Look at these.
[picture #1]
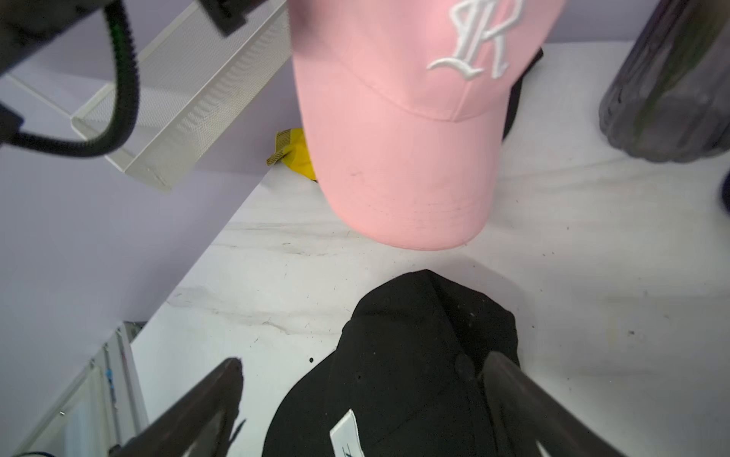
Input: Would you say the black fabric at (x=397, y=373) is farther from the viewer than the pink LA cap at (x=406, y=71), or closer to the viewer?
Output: Farther.
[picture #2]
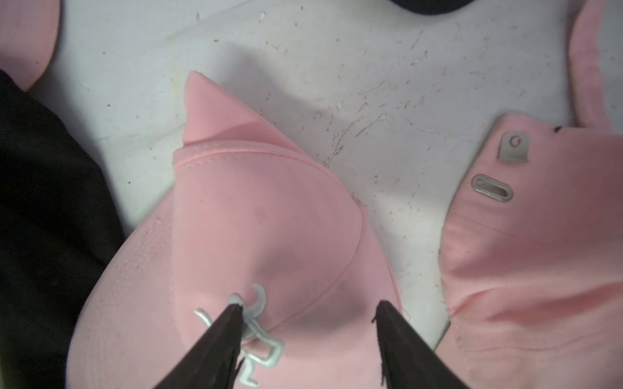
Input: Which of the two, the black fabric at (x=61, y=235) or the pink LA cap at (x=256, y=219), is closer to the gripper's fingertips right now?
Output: The pink LA cap.
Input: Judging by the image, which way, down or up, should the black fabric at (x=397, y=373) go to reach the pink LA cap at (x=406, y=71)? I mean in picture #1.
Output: Up.
